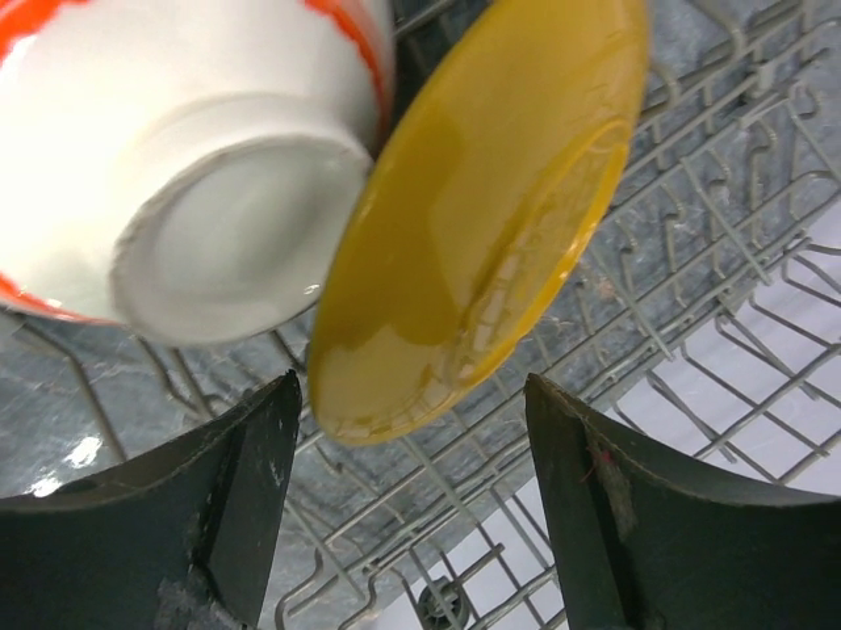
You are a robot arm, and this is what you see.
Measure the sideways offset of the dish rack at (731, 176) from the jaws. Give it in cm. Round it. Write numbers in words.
Right: sixteen centimetres
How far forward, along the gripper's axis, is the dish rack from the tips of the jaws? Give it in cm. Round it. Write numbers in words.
Fourteen centimetres
